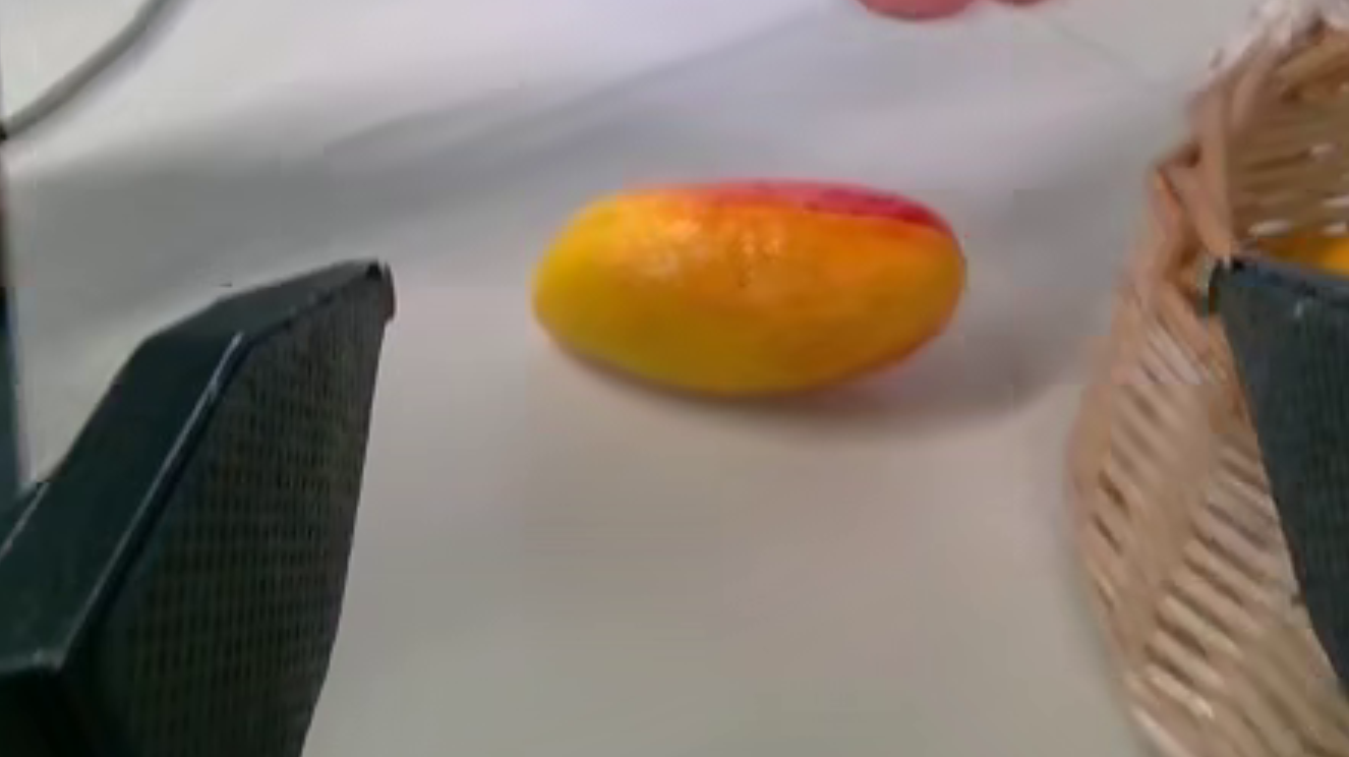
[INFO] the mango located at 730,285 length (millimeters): 104
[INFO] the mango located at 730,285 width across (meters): 0.05
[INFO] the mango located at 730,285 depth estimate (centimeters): 28
